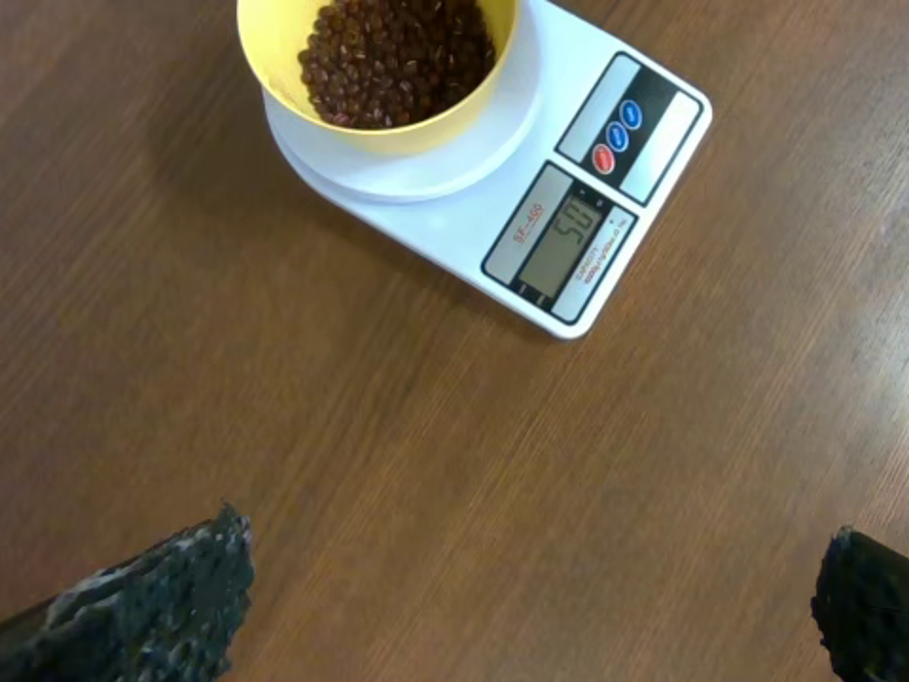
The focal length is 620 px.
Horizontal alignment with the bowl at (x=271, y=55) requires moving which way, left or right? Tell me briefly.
Horizontally, the bowl at (x=271, y=55) is offset from the gripper to the left.
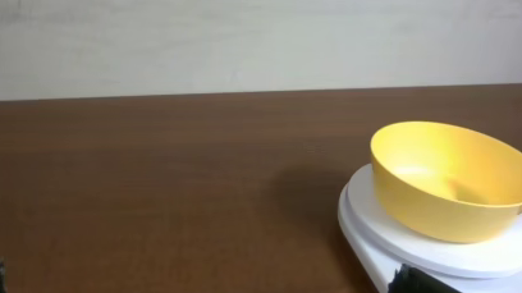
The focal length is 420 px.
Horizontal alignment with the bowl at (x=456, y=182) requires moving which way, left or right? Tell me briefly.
Horizontally, the bowl at (x=456, y=182) is offset from the gripper to the right.
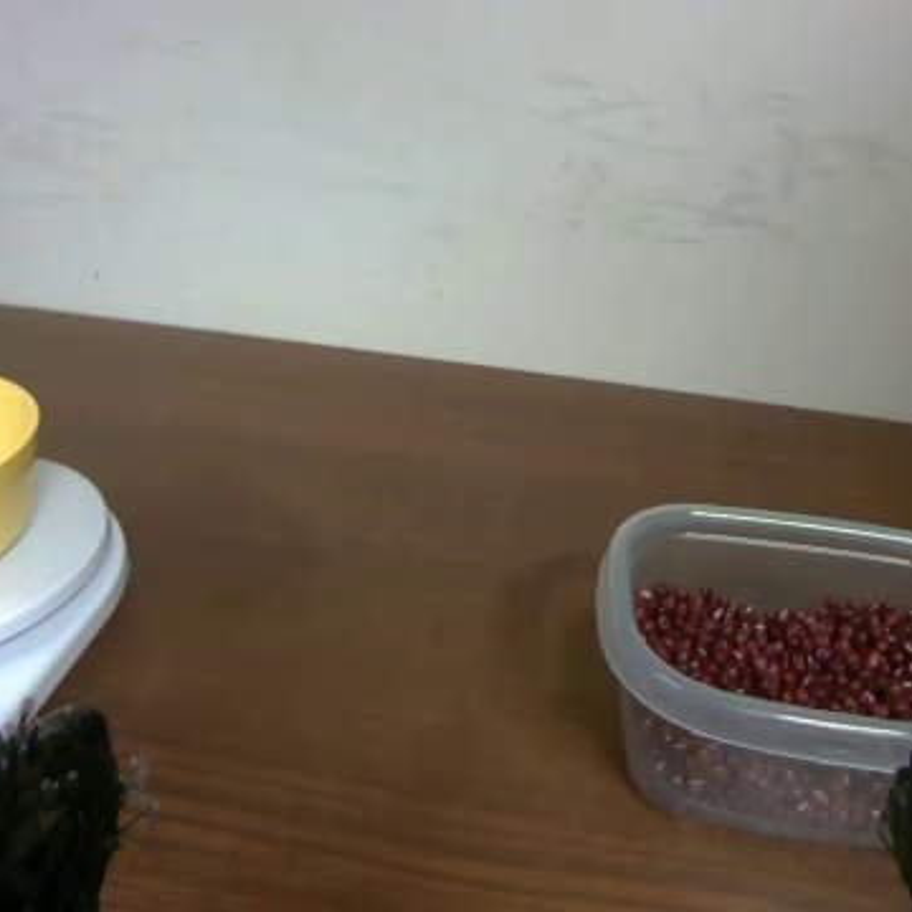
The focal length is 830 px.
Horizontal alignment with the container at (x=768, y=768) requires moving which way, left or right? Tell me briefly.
Horizontally, the container at (x=768, y=768) is offset from the gripper to the right.
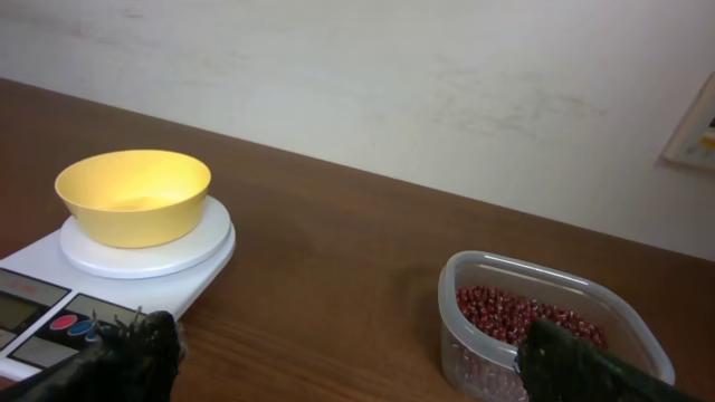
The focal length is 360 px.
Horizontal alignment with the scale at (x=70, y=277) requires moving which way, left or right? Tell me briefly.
Horizontally, the scale at (x=70, y=277) is offset from the gripper to the left.
